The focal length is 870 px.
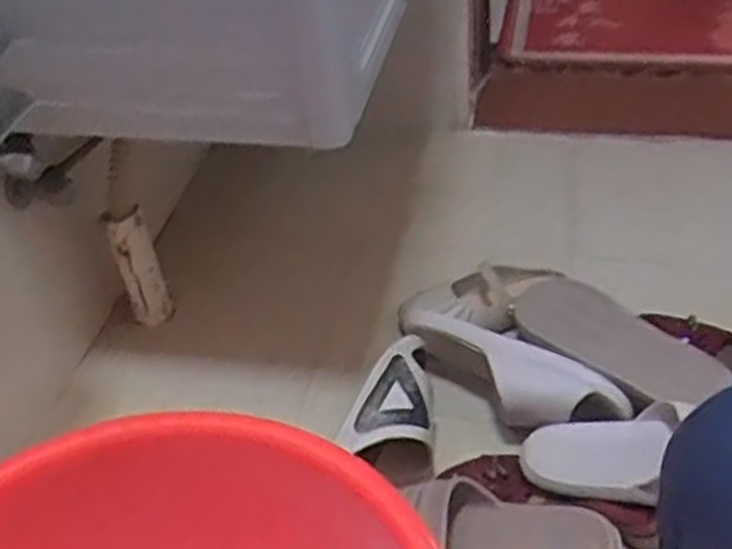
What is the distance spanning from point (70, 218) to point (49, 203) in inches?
1.44

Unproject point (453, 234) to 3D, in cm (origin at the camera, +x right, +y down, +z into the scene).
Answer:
(12.3, -5.7, 122.5)

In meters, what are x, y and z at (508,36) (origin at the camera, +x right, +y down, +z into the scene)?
(0.264, -0.440, 1.613)

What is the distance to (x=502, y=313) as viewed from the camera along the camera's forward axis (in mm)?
1056

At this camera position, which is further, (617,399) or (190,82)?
(617,399)

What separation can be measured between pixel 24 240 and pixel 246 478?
55.8 cm

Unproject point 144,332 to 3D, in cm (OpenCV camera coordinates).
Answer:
(-30.4, 7.9, 120.8)

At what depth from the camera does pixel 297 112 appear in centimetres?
76.3

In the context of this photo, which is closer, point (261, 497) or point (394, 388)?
point (261, 497)

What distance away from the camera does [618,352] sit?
996mm

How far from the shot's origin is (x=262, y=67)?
28.48 inches

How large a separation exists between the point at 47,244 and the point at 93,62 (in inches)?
11.27

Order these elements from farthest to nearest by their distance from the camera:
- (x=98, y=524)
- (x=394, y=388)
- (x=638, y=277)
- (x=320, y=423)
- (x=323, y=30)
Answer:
(x=638, y=277), (x=320, y=423), (x=394, y=388), (x=323, y=30), (x=98, y=524)

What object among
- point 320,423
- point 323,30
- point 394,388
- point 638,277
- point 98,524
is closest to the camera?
point 98,524

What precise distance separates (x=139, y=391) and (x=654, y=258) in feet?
2.338

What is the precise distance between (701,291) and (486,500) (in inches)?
23.96

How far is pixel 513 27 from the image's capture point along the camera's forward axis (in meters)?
1.604

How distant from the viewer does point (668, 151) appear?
4.319 feet

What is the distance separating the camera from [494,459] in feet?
3.035

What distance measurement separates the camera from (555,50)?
1612 mm

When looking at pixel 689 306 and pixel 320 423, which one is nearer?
pixel 320 423

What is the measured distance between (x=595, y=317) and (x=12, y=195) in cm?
65.7

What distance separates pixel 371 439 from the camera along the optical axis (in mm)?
859
